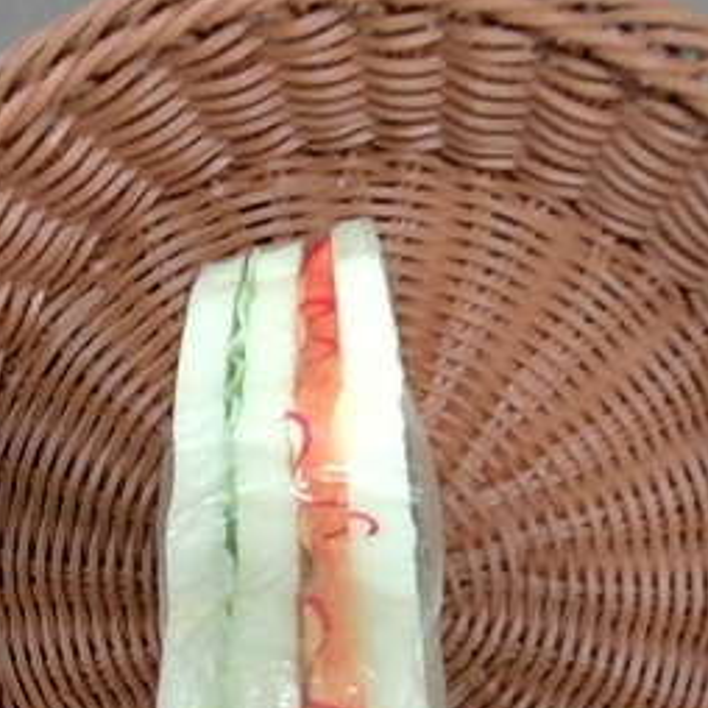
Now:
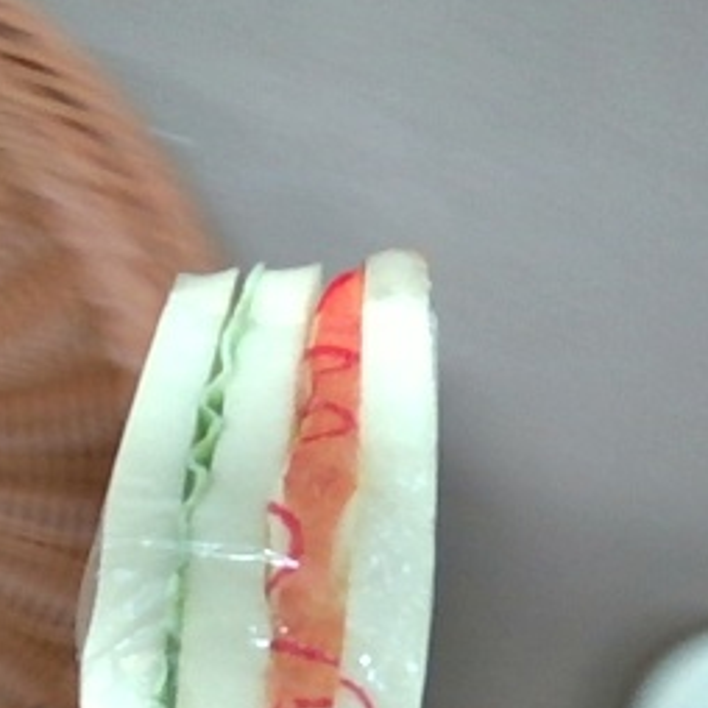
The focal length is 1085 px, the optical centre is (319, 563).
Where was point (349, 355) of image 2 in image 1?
moved
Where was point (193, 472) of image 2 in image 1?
moved
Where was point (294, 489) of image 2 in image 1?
moved
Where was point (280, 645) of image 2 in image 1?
moved
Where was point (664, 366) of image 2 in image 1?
out of view
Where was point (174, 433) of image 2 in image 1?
moved
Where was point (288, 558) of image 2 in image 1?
moved
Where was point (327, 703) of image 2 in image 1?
moved
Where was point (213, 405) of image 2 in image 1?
moved
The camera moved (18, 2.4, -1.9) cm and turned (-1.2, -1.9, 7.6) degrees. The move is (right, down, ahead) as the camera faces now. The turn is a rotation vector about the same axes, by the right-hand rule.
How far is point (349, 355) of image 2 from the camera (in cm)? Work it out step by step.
Same point in image 1: it moved, so can't triangulate
Depth by eye ≈ 16.5 cm
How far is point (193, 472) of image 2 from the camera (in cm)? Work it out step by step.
Same point in image 1: it moved, so can't triangulate
Depth by eye ≈ 15.2 cm
